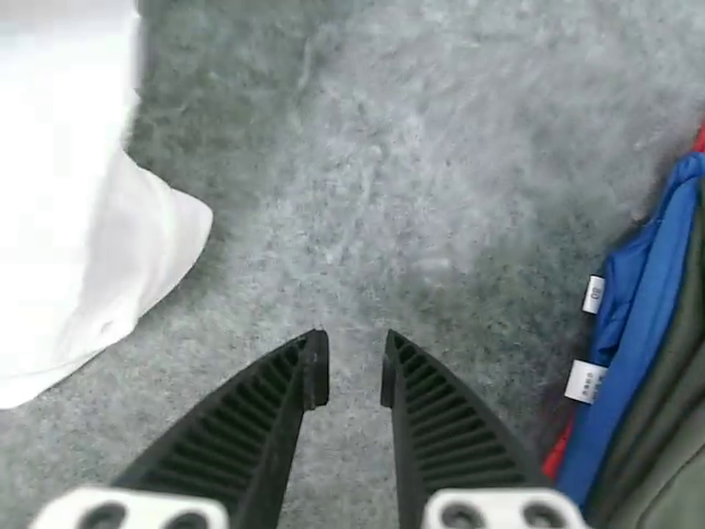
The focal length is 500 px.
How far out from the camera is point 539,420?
19.5 cm

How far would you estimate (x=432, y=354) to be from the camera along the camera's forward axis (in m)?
0.185

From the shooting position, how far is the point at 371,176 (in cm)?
17.6

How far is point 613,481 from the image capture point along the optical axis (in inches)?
6.09

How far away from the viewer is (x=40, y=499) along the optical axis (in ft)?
0.542

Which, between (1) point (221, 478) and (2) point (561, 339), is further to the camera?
(2) point (561, 339)

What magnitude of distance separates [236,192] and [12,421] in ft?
0.343

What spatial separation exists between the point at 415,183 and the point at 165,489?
13.1 cm

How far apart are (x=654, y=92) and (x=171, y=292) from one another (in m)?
0.195

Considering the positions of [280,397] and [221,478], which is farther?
[280,397]

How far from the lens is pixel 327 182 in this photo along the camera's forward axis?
0.571 ft

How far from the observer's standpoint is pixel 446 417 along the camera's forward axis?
0.324 feet

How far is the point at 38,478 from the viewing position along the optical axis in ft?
0.541

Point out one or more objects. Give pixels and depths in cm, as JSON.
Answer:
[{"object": "blue shirt", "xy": [639, 330], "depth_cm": 16.4}]

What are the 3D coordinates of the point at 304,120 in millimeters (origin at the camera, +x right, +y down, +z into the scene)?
(-20, -50, 171)

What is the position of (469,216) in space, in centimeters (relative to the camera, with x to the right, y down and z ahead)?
(3.9, -1.8, 18.4)

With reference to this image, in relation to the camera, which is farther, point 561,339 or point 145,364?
point 561,339

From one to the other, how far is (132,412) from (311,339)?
8.2cm
